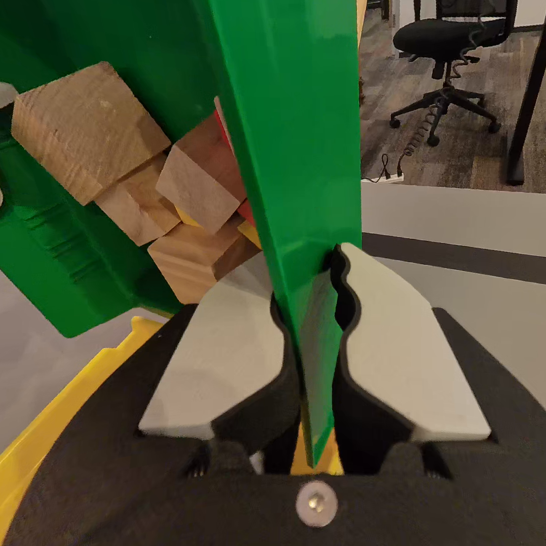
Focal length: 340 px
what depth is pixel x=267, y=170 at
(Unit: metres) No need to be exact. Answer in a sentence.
The depth of pixel x=267, y=170 is 0.08 metres.

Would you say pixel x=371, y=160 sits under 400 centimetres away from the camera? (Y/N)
Y

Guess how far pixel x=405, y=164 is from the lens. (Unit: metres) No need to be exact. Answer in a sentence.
Pixel x=405, y=164 lies at roughly 1.88 metres from the camera.

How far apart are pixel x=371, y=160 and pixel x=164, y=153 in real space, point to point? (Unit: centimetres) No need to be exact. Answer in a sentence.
The distance of pixel x=371, y=160 from pixel x=164, y=153 is about 202 centimetres.

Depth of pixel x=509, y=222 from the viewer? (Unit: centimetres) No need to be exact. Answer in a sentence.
The z-distance from the camera to pixel x=509, y=222 is 43 centimetres.

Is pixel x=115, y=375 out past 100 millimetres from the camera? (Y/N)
N

